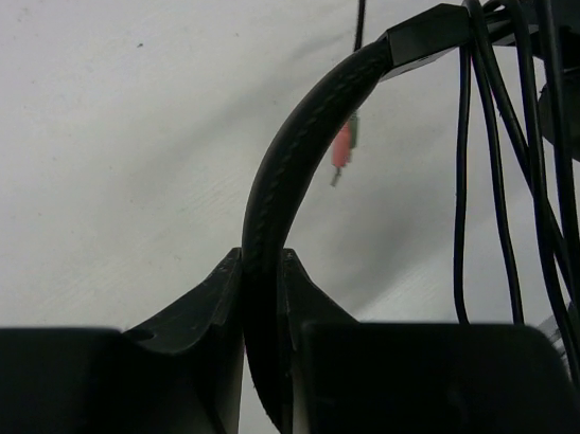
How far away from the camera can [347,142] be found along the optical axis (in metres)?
0.33

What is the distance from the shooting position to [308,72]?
0.33 metres

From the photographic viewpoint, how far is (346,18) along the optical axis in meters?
0.34

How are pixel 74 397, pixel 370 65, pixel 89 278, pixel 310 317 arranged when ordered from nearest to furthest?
pixel 74 397
pixel 310 317
pixel 370 65
pixel 89 278

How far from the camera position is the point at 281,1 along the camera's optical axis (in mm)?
333

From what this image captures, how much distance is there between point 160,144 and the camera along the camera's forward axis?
12.59 inches

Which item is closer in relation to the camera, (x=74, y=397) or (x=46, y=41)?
(x=74, y=397)

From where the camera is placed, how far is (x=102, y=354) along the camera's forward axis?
0.04 meters

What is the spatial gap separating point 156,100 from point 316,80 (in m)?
0.13

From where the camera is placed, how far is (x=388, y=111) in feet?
1.10

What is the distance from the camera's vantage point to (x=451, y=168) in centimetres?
33.9

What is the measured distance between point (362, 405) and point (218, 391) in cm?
5.7

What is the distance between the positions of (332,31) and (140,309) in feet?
0.88

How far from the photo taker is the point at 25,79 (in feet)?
1.03

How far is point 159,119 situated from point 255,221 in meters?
0.23

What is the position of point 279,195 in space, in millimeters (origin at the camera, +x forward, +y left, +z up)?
(120, 3, 6)

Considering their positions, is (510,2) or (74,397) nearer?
(74,397)

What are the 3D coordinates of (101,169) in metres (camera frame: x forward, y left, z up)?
(0.315, 0.146, 0.037)

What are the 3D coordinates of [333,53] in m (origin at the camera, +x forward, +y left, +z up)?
(0.334, -0.035, 0.133)

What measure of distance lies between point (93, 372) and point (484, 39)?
125mm

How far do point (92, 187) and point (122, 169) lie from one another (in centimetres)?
2.6

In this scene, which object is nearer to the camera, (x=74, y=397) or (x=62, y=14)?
(x=74, y=397)

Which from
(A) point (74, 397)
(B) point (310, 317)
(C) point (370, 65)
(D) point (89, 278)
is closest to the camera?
(A) point (74, 397)
